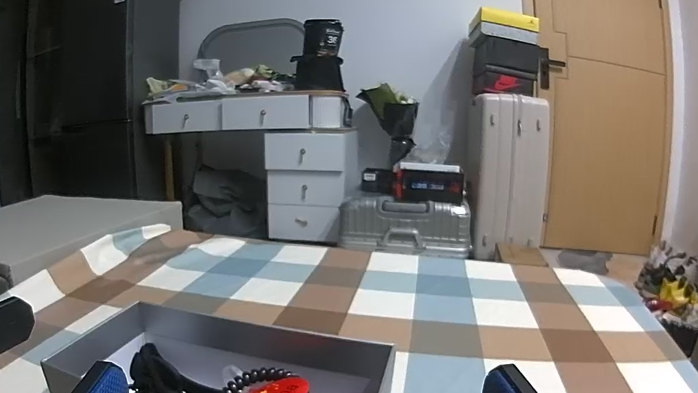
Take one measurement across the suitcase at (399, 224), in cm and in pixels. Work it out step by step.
True span ~ 46.5 cm
Endpoints: (339, 219), (469, 231)
Apparent span = sqrt((469 - 339)**2 + (231 - 219)**2) = 131 px
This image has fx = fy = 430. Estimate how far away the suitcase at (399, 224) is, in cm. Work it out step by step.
Depth = focal length * true span / apparent span = 430 * 46.5 / 131 = 152.6 cm
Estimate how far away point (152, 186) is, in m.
2.08
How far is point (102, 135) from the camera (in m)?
1.94
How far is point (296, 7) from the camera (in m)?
2.00
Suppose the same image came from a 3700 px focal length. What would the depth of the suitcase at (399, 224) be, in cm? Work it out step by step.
Depth = focal length * true span / apparent span = 3700 * 46.5 / 131 = 1313.4 cm
